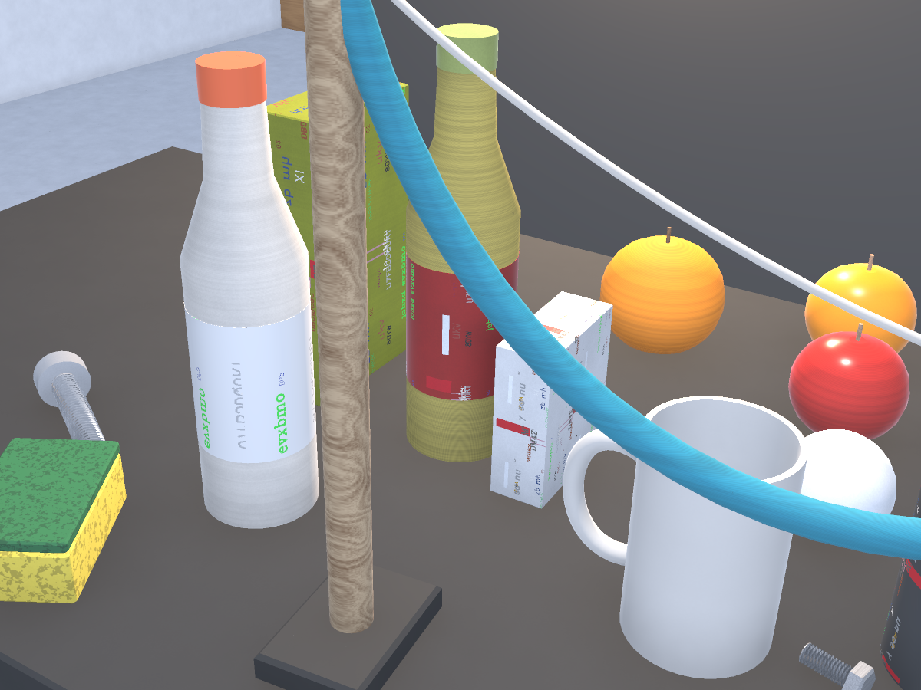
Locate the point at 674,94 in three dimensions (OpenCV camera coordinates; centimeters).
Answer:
(20.5, -24.1, 112.5)

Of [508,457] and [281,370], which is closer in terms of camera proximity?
[281,370]

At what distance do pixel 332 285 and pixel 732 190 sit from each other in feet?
2.560

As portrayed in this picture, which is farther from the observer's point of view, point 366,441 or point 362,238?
point 366,441

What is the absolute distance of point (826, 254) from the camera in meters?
1.109

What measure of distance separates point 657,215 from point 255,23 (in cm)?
434.6

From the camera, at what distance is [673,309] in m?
0.722

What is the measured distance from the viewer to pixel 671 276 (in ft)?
2.368

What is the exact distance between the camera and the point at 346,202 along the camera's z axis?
41.3 centimetres

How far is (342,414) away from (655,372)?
0.336 meters

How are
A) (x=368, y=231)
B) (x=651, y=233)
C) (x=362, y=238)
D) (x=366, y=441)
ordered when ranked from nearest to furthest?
(x=362, y=238) < (x=366, y=441) < (x=368, y=231) < (x=651, y=233)

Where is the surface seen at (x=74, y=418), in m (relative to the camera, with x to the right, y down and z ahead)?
(-0.211, 0.040, 0.642)

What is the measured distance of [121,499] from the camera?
0.604 metres

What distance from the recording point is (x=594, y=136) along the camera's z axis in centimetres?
118.8

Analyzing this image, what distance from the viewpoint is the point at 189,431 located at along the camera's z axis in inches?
26.50

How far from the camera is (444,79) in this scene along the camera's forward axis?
0.569m

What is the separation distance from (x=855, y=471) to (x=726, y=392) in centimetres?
16.8

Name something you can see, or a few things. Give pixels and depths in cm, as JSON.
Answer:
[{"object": "bottle", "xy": [248, 311], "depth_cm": 53.6}]
